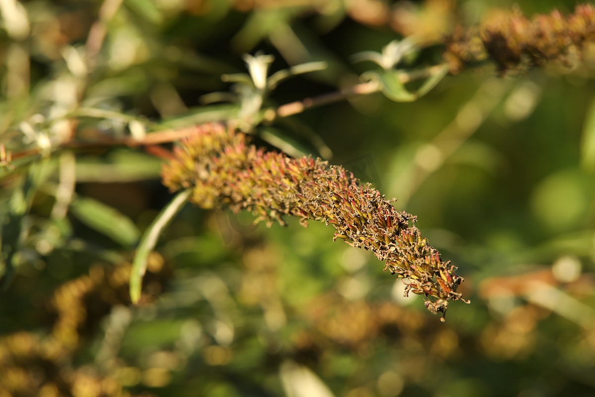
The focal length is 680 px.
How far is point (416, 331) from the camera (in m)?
0.347
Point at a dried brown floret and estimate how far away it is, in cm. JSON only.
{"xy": [310, 200], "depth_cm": 22.0}
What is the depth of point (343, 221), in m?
0.214
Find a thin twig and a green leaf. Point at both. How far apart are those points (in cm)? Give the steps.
Thin twig: at (351, 92), depth ≈ 27.6 cm
Green leaf: at (151, 241), depth ≈ 26.6 cm
Difference across the image ≈ 9.8 cm
Depth difference = 27.6 − 26.6 = 1.0 cm
Straight-line distance = √(difference across the image² + depth difference²) = √(9.8² + 1.0²) = 9.9 cm
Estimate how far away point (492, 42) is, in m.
0.262
